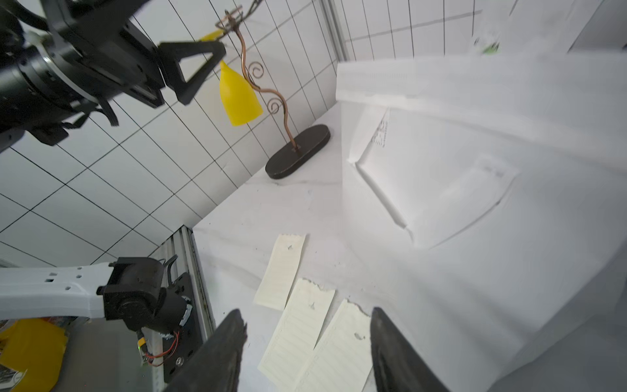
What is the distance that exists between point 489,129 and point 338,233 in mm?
299

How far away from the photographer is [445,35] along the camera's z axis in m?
0.481

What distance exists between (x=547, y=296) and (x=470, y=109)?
0.335 ft

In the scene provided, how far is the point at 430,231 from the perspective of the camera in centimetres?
17.5

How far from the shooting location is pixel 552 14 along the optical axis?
0.612 feet

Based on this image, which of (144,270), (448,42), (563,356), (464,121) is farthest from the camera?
(448,42)

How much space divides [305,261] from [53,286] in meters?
0.366

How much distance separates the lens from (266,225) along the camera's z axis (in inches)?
19.94

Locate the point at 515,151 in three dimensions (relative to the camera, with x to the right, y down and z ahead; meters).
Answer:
(0.110, -0.022, 0.114)

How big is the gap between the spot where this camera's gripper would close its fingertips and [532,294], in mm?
128

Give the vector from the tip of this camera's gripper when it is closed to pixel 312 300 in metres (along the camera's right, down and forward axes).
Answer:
(0.011, 0.099, 0.242)

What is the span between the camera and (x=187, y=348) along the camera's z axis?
1.205 feet

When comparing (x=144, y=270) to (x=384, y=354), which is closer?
(x=384, y=354)

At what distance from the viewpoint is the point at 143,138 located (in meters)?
0.538

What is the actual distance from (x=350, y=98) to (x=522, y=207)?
17.6cm

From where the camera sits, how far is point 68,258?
1.771ft

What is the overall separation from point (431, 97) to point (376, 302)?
0.246m

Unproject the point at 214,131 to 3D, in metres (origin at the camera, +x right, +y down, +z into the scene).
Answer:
(-0.257, -0.170, 0.621)

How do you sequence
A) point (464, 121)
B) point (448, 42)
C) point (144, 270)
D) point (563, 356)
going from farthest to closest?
point (448, 42), point (144, 270), point (563, 356), point (464, 121)

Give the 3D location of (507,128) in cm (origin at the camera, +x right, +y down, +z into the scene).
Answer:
(10.6, -3.3, 11.4)

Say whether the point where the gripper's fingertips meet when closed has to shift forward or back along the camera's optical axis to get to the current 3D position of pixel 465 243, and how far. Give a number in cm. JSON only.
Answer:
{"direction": "forward", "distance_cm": 5.4}

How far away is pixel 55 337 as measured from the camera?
1.689 ft

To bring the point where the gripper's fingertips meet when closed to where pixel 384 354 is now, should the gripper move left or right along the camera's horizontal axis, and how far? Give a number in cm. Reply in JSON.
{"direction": "right", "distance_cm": 2.8}

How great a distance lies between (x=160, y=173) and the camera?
58.5cm

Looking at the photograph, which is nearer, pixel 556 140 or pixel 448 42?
pixel 556 140

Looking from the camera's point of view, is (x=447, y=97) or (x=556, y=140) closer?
(x=556, y=140)

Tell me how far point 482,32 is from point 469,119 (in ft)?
0.687
